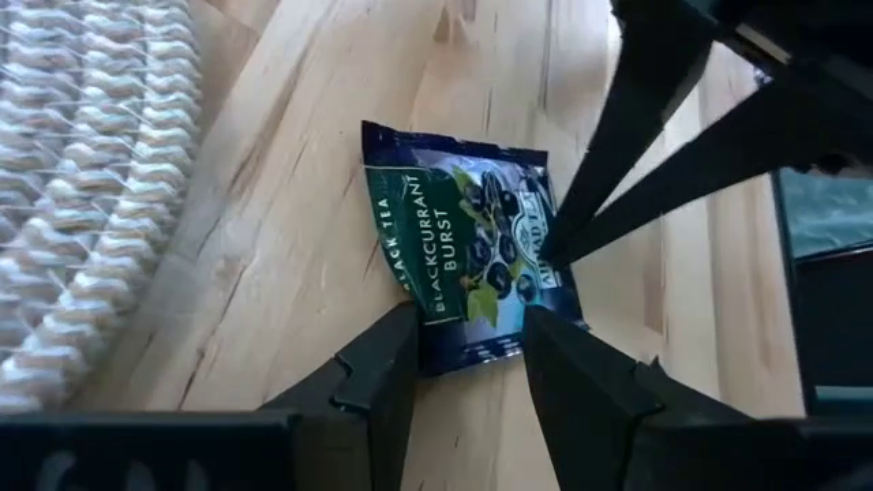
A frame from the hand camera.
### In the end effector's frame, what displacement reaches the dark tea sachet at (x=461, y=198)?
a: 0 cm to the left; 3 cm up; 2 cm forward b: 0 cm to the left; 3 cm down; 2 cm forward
a

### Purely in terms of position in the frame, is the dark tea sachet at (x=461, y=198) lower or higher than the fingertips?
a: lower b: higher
b

